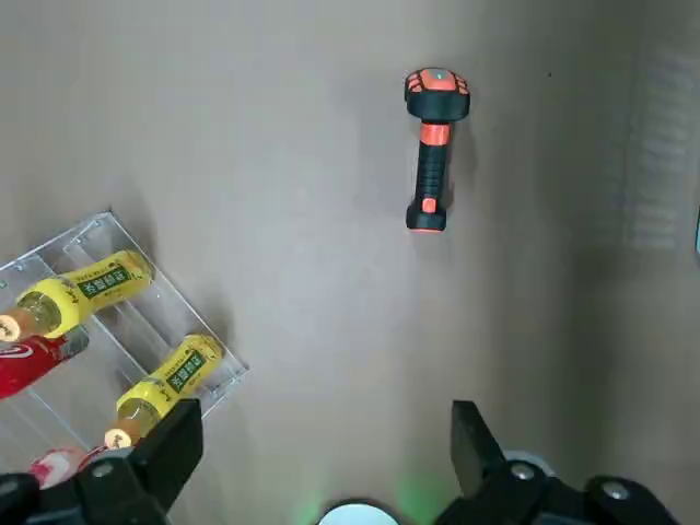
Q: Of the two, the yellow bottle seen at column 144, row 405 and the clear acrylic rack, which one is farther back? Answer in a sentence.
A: Given the yellow bottle seen at column 144, row 405 and the clear acrylic rack, the farther one from the lens is the clear acrylic rack.
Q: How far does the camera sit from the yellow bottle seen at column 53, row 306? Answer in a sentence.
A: Measured from the camera, the yellow bottle seen at column 53, row 306 is 45.5 cm away.
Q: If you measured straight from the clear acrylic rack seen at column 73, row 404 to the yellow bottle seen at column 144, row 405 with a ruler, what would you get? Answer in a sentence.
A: Going straight from the clear acrylic rack seen at column 73, row 404 to the yellow bottle seen at column 144, row 405 covers 30.1 cm.
